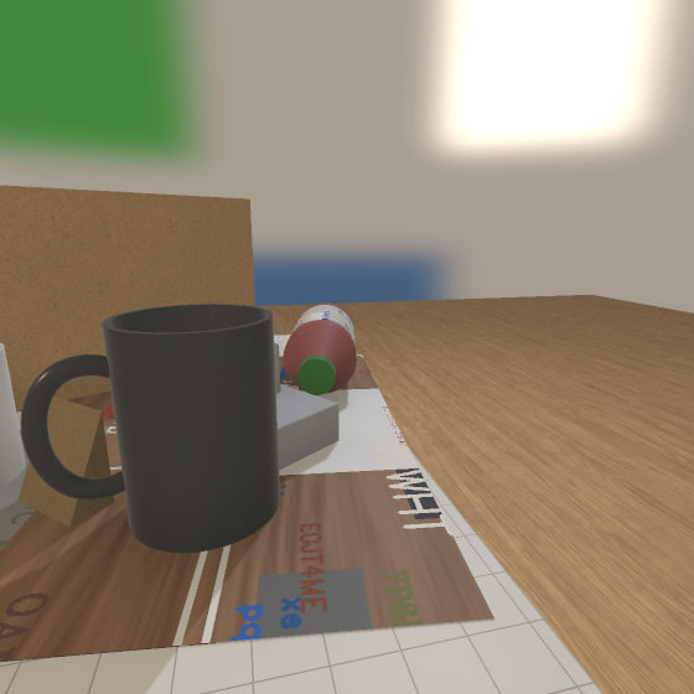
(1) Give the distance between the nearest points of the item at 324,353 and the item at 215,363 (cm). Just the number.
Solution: 8.7
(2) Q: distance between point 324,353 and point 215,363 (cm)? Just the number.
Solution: 18.4
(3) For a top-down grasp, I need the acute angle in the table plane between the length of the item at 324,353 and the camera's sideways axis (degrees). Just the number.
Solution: 90
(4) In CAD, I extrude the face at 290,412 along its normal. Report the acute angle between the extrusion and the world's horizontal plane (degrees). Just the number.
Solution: 90
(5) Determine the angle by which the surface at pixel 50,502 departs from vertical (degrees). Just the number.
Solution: 25
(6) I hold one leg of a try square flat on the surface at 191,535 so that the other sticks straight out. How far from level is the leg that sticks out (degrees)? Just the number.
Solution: 0
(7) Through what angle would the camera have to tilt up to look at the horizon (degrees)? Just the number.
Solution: 15
